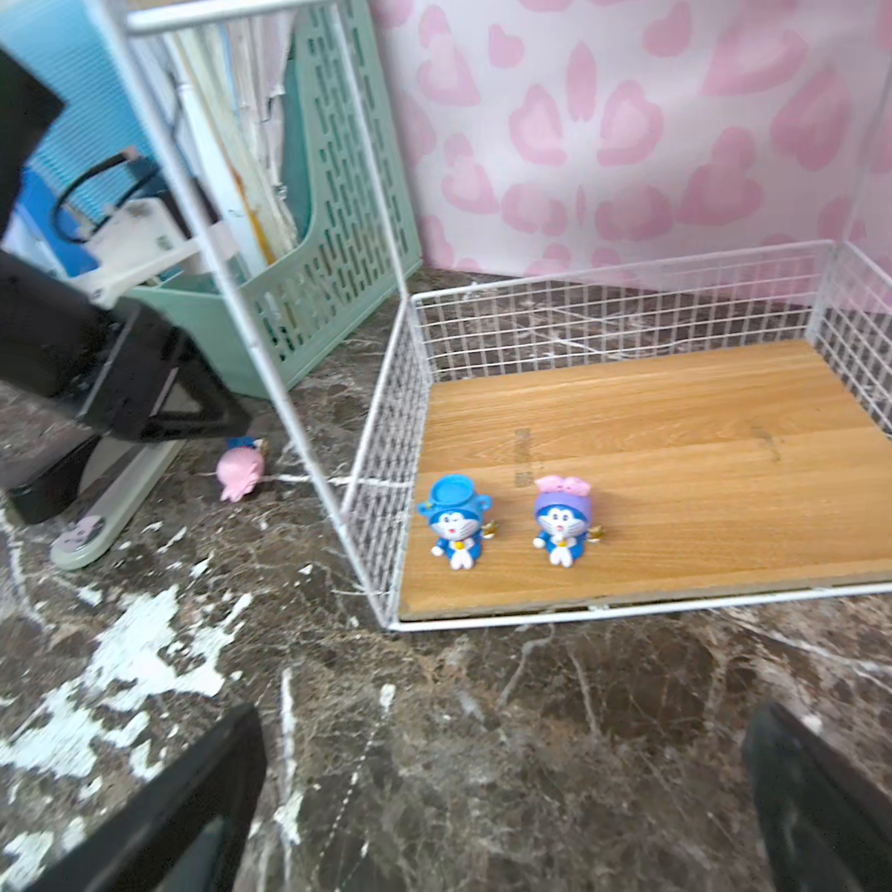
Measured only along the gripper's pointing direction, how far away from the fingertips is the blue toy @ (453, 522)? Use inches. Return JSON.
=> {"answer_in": 5.7}
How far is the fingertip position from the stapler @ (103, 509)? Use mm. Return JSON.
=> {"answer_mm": 362}
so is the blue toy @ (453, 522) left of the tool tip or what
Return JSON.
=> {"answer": true}
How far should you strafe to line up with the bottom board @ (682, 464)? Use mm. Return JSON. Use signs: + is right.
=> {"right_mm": 108}
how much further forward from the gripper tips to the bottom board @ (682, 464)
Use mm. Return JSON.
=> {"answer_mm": 207}
